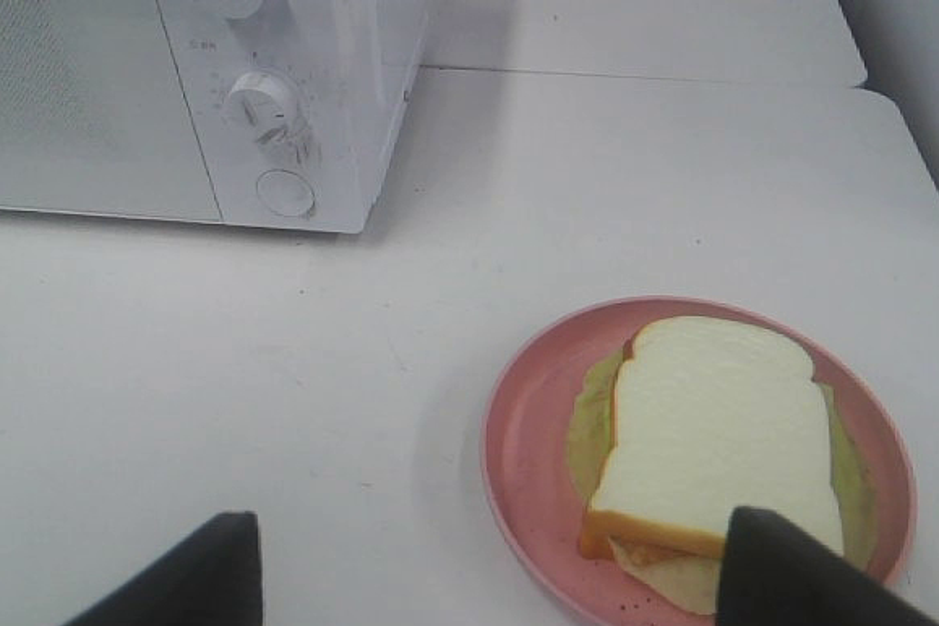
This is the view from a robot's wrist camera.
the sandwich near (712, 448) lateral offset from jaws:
10.7 centimeters to the right
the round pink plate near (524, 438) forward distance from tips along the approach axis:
28.4 centimeters
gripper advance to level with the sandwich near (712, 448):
22.9 centimeters
